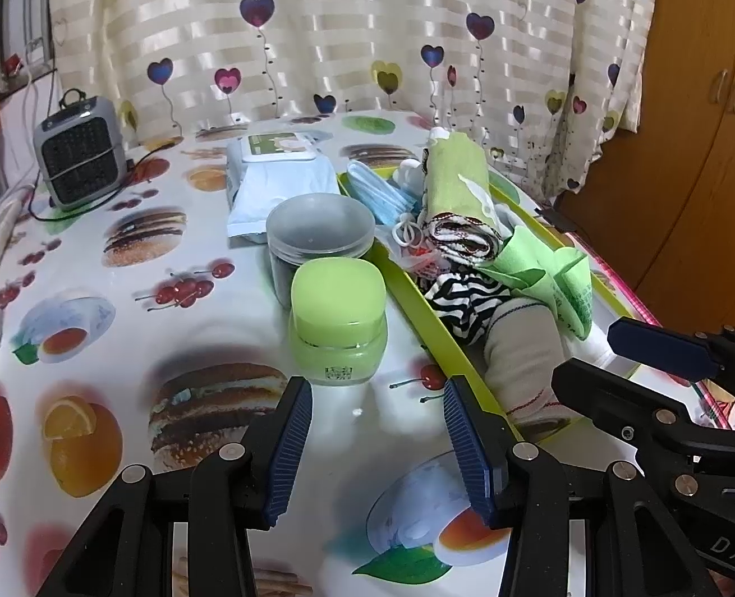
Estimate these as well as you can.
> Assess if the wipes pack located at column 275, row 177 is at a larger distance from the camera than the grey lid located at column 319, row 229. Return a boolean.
true
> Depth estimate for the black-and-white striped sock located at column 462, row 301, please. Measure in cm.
The depth is 20.4 cm.
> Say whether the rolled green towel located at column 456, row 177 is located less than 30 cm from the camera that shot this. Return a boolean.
true
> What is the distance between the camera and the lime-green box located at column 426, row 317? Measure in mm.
Depth: 207 mm.
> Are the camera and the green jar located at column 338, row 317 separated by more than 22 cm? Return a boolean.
false
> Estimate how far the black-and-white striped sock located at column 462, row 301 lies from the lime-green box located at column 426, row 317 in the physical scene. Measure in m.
Straight line: 0.024 m.
